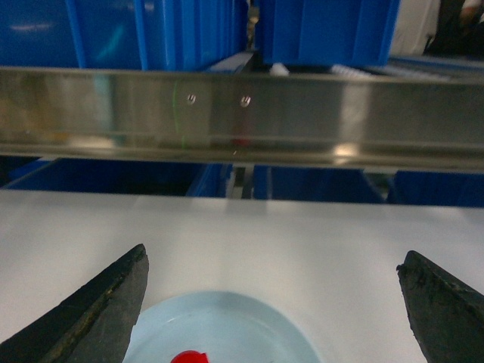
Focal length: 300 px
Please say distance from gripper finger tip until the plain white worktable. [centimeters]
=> Approximately 25.7 cm
